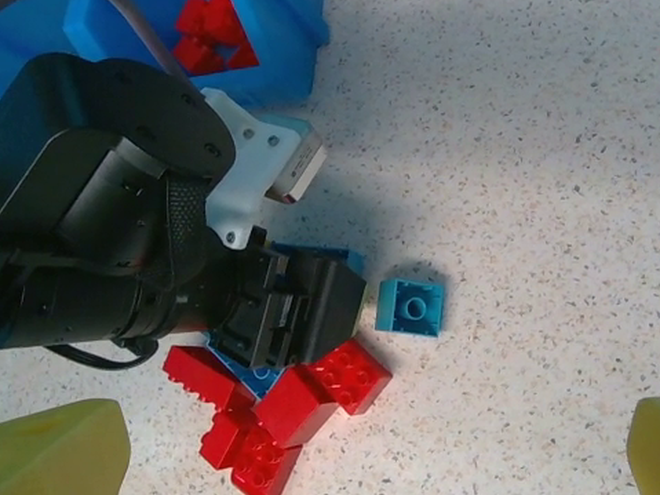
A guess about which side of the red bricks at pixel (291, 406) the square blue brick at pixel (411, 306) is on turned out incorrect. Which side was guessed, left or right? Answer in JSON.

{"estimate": "left"}

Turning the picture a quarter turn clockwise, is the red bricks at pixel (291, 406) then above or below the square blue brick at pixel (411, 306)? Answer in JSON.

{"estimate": "above"}

